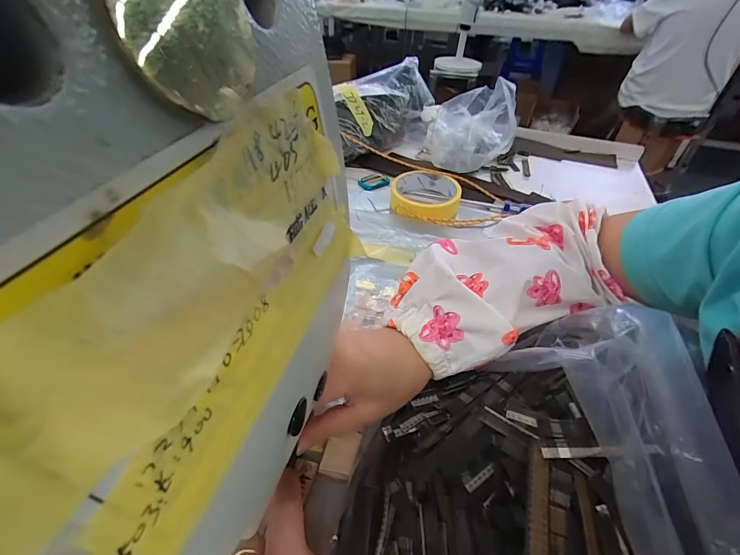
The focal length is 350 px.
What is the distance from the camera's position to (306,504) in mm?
217

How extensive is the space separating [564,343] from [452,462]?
112mm

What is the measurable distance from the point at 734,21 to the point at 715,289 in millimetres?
2520

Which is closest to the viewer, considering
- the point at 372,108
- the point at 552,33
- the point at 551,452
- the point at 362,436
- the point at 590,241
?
the point at 551,452

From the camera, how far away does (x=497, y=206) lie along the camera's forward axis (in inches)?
19.15

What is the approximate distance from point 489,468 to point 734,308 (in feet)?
0.54

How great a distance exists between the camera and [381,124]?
0.57 m

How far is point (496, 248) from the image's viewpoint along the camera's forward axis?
0.26 metres

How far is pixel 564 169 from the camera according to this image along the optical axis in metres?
0.59

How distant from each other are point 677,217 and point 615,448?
160mm

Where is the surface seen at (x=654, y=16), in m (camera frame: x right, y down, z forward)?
(1.429, -1.314, 1.770)

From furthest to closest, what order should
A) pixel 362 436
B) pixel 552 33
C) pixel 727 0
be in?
pixel 552 33, pixel 727 0, pixel 362 436

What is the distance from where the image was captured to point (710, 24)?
5.559 feet

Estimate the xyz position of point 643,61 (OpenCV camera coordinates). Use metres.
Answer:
(1.507, -1.187, 1.938)

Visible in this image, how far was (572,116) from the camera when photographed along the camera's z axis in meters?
2.40

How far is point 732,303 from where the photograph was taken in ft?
0.65

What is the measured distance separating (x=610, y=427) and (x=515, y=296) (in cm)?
8.8

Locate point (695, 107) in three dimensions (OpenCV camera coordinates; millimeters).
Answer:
(1742, -914, 1887)

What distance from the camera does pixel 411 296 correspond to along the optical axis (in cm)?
25.2

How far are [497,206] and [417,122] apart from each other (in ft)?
0.80

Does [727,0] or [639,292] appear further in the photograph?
[727,0]

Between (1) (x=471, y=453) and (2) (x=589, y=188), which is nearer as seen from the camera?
(1) (x=471, y=453)

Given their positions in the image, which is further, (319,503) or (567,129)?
(567,129)
